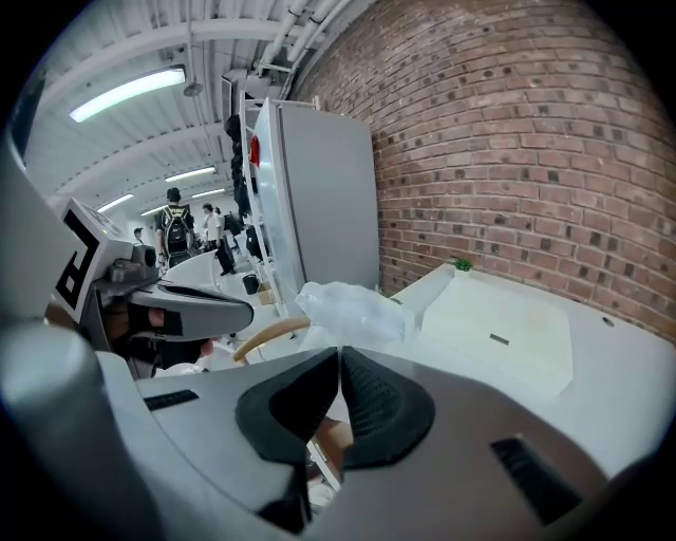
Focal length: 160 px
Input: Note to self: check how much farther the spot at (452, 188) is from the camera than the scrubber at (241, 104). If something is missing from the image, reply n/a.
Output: n/a
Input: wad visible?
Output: Yep.
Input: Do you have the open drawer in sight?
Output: Nope.
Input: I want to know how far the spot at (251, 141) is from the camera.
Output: 62.6 cm.
